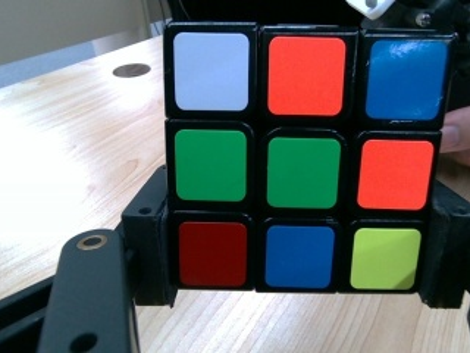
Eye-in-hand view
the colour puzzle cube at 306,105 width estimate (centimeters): 6
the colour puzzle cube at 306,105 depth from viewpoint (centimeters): 7
